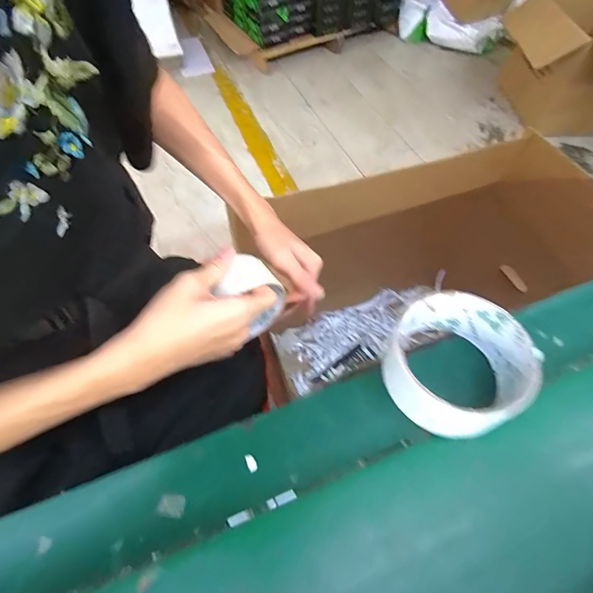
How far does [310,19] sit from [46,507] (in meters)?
2.26

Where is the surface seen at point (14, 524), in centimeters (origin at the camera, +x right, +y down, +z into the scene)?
(-15.9, 12.9, 19.3)

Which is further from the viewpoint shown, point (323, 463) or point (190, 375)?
point (190, 375)

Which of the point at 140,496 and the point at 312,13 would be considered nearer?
the point at 140,496

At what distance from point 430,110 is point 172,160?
1.25 meters

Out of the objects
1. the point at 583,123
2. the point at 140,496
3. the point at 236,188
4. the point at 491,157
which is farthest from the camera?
the point at 583,123

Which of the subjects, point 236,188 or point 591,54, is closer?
point 236,188

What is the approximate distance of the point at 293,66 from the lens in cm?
194.3

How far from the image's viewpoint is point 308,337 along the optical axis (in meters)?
1.02

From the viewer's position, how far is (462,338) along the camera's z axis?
25.4 cm

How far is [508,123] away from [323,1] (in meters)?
1.10

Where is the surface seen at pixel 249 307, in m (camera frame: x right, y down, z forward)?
(-0.040, 0.010, 0.294)

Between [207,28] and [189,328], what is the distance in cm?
236.9

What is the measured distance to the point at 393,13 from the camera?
1906 millimetres

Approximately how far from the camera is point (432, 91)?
1799mm

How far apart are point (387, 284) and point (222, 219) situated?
68.2cm

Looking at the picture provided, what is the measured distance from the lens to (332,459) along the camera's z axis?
0.21 m

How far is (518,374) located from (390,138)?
1.56 m

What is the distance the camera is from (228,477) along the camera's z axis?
20.8 cm

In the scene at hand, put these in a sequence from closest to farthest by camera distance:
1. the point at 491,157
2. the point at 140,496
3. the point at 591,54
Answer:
the point at 140,496 < the point at 491,157 < the point at 591,54

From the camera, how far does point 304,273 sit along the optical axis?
0.39 metres

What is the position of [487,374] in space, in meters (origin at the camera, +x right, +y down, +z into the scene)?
(0.134, 0.055, 0.241)

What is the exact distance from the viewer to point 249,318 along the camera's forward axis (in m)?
0.30
